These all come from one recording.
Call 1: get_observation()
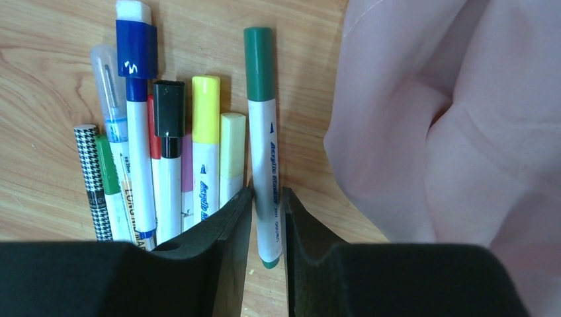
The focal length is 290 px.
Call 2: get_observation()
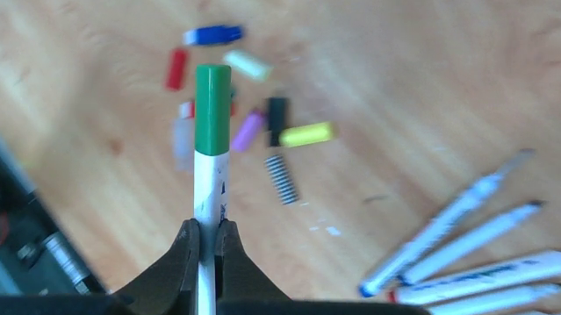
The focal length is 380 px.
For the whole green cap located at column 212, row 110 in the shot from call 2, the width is 1.2 centimeters.
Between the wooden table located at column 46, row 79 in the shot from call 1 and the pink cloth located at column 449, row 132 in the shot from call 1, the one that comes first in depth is the pink cloth.
